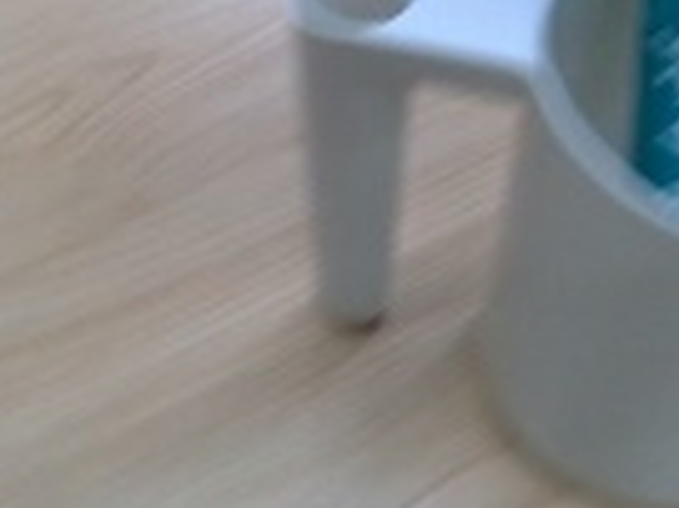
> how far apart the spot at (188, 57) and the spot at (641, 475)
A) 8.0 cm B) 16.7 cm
B) 16.7 cm
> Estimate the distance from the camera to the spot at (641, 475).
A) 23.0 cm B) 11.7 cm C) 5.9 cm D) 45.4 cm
A) 23.0 cm
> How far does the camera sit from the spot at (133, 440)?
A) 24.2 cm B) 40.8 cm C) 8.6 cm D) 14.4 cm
A) 24.2 cm
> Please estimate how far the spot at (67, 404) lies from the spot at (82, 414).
0.5 cm
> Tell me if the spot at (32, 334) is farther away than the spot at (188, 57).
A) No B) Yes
A) No
